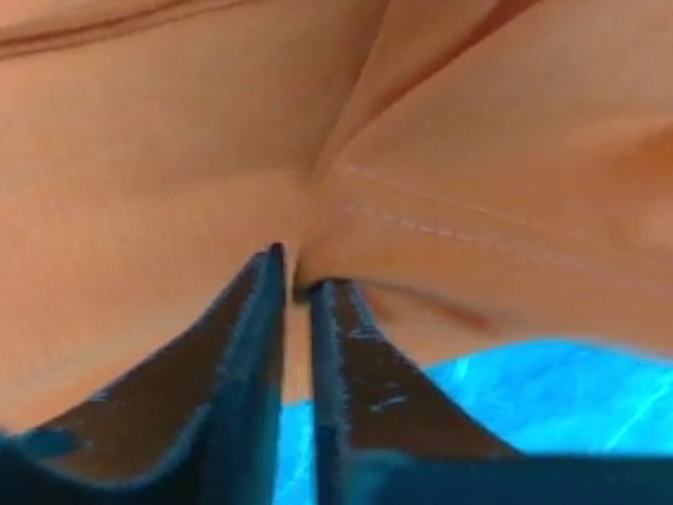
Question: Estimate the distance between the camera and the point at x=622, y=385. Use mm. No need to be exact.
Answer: 247

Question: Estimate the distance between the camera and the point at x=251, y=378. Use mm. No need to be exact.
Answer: 109

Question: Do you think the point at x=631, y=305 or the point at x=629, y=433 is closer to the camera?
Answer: point at x=631, y=305

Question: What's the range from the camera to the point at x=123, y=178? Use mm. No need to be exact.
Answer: 171

